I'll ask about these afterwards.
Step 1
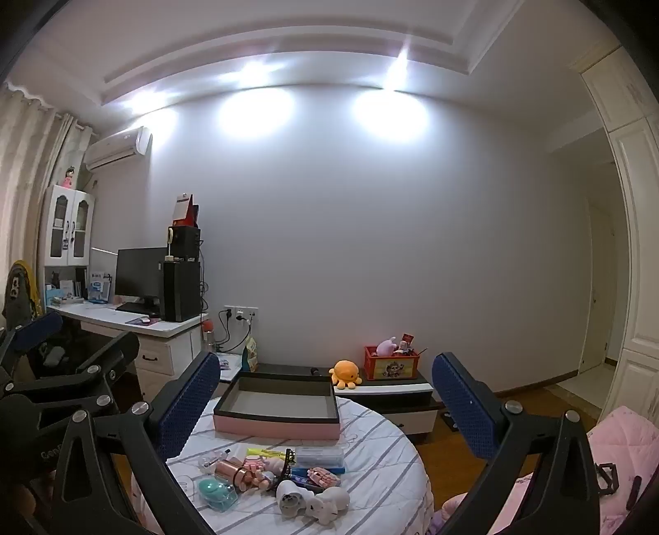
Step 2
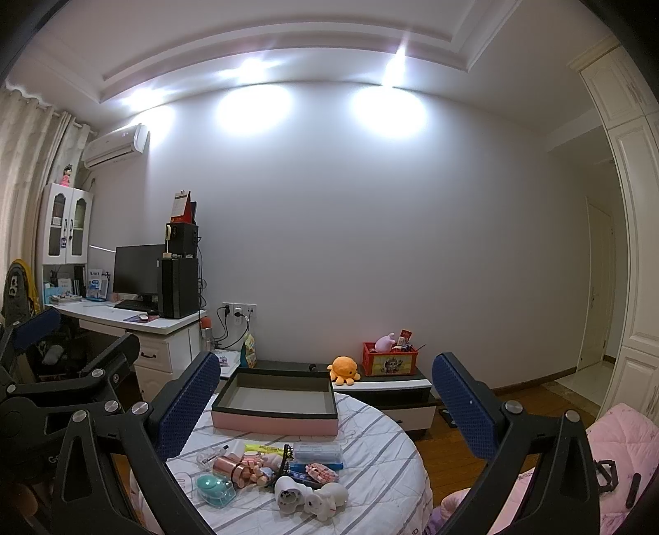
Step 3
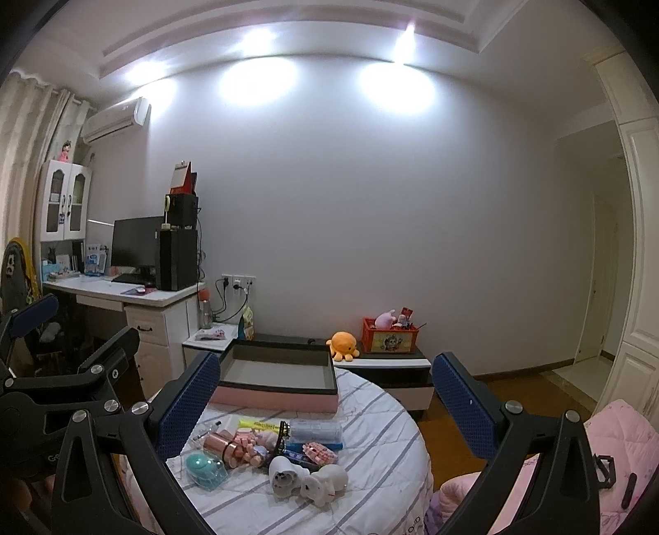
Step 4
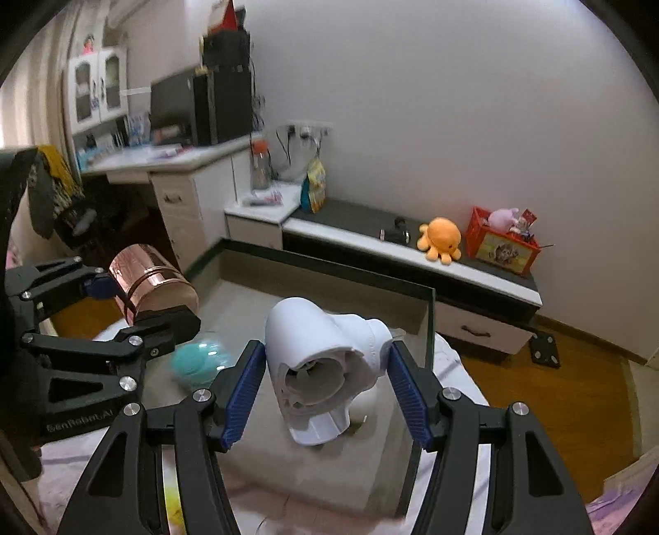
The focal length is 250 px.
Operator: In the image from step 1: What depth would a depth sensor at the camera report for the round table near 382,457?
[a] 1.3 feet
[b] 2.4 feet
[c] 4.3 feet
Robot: [a] 1.3 feet
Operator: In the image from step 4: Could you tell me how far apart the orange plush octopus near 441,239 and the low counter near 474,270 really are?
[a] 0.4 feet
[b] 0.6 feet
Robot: [b] 0.6 feet
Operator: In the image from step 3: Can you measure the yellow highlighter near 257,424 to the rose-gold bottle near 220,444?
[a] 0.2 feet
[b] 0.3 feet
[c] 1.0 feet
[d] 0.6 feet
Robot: [b] 0.3 feet
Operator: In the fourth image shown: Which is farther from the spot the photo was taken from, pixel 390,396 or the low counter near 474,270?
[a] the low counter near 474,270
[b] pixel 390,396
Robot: [a] the low counter near 474,270
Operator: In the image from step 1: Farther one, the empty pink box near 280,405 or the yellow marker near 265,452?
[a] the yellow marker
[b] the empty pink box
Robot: [b] the empty pink box
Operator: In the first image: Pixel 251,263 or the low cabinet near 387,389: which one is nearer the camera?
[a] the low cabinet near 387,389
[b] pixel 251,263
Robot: [a] the low cabinet near 387,389
